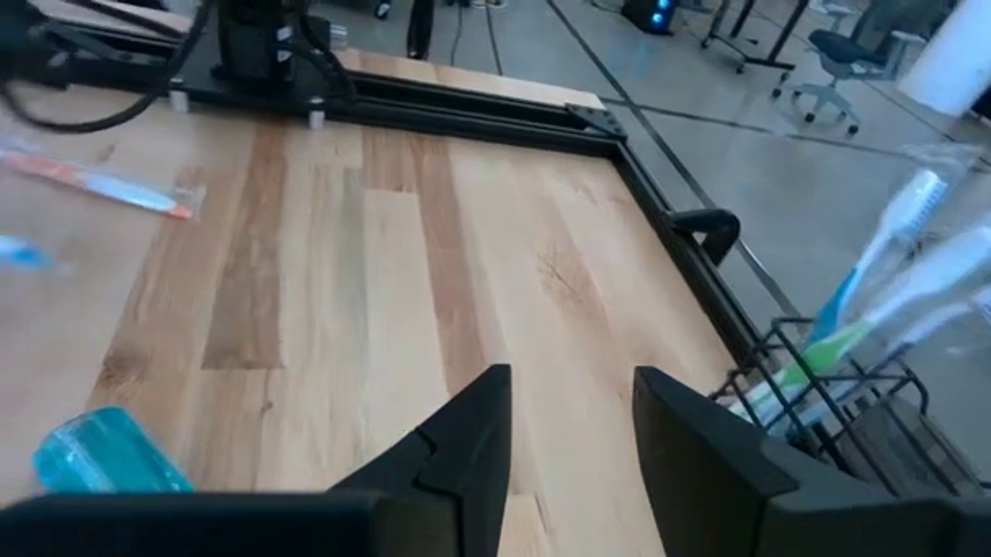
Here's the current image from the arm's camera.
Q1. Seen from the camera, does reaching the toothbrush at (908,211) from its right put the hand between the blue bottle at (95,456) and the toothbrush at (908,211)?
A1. no

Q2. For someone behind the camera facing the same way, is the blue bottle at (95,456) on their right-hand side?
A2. no

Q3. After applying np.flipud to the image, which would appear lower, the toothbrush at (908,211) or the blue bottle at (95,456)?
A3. the toothbrush

